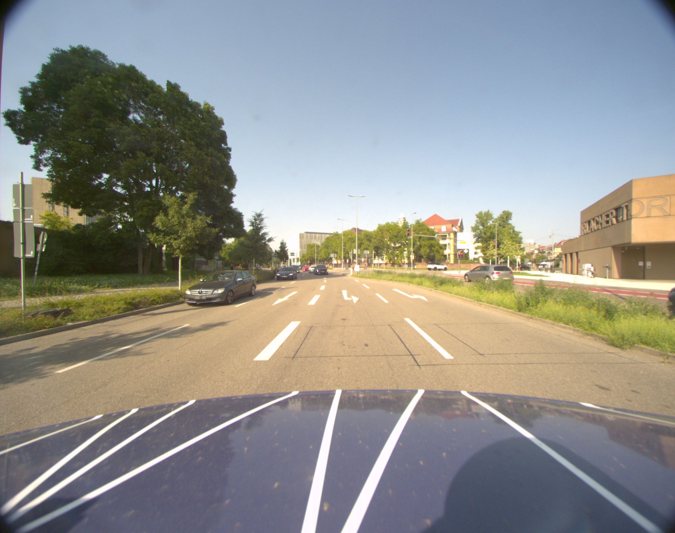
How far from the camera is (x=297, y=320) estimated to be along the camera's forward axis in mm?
7542

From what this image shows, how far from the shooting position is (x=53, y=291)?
12181mm

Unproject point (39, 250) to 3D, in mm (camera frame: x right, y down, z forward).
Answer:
(-25836, -1363, 21268)

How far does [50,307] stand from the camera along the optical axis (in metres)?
7.46

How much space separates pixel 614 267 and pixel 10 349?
114ft

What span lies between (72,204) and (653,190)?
4678 cm

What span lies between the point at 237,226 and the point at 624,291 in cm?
2997

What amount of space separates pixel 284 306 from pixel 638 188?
86.4 ft

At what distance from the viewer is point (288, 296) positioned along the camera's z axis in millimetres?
13771

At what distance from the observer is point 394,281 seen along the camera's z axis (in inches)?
780

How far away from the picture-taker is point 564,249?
35504 mm

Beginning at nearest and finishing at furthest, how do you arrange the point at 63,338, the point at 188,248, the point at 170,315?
1. the point at 63,338
2. the point at 170,315
3. the point at 188,248

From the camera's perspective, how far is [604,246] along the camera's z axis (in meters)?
22.3

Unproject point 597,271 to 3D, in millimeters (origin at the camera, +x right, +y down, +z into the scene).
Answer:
(25500, 466, 23768)

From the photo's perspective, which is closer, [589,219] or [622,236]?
[622,236]

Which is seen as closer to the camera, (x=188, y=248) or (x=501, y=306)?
(x=501, y=306)

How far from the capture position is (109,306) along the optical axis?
8.39 meters

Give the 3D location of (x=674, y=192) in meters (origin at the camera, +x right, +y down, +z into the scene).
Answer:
(23.31, -5.09, 16.75)

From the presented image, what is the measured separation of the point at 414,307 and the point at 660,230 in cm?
2185

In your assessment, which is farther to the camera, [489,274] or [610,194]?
[610,194]

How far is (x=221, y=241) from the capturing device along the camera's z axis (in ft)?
101

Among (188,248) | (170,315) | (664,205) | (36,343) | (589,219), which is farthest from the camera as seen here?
(589,219)

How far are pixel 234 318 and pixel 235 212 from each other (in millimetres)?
21732
